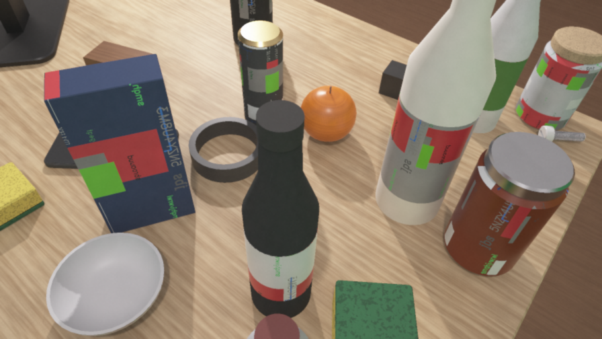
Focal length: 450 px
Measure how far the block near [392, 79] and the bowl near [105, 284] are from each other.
44.7 centimeters
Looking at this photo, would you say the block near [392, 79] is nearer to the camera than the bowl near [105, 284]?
nope
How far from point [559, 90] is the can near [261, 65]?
37.8 centimeters
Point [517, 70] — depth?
53.7 centimeters
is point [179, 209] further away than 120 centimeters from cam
nope
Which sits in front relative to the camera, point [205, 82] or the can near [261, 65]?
the can near [261, 65]
